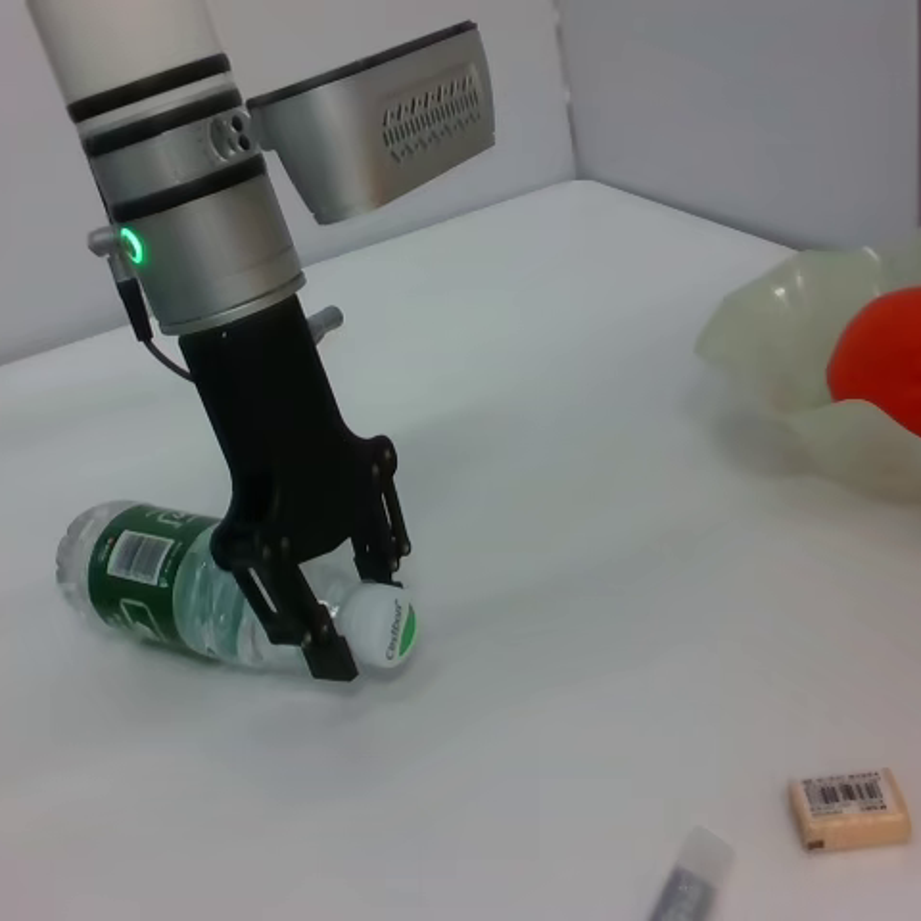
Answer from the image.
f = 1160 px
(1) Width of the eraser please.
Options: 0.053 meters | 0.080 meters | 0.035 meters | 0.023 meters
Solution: 0.023 meters
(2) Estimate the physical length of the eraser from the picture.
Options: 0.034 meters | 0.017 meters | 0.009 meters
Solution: 0.034 meters
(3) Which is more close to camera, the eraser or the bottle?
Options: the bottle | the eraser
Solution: the eraser
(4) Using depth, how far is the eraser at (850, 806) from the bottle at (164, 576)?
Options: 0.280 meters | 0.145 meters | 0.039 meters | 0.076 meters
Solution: 0.280 meters
